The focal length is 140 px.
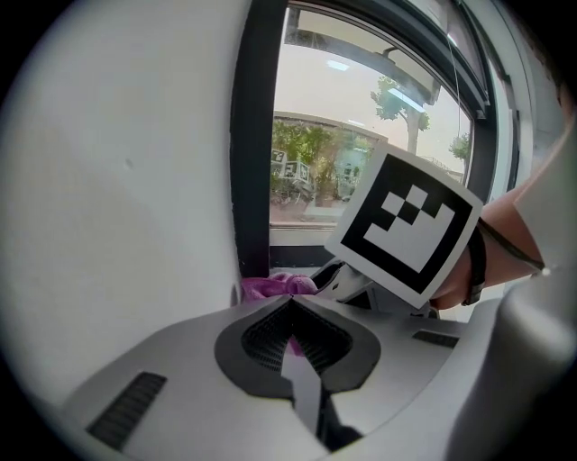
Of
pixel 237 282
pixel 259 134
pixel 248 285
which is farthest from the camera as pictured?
pixel 237 282

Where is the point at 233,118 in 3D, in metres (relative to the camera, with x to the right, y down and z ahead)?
(-0.057, -0.110, 0.105)

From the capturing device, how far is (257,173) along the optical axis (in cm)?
13.4

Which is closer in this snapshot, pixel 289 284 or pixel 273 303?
pixel 273 303

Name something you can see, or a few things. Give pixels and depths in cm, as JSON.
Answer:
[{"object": "cloth", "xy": [275, 286], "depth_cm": 14.4}, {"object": "dark vertical frame post", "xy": [256, 143], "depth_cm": 12.1}]

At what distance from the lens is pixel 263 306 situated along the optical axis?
0.276 ft

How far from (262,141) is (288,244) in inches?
6.60

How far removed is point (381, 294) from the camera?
0.07 meters

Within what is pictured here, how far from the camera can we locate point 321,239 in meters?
0.27

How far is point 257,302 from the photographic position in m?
0.09

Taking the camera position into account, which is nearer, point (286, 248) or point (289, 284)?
point (289, 284)

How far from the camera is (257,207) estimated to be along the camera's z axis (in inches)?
5.93

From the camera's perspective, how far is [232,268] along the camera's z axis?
156mm

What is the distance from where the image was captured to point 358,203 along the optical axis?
61mm

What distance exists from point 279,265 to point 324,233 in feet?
0.39

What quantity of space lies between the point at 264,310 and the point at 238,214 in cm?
10.8

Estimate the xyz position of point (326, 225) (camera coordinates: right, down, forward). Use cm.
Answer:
(8.7, -1.2, 32.4)

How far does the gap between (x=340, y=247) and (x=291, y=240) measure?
189 mm
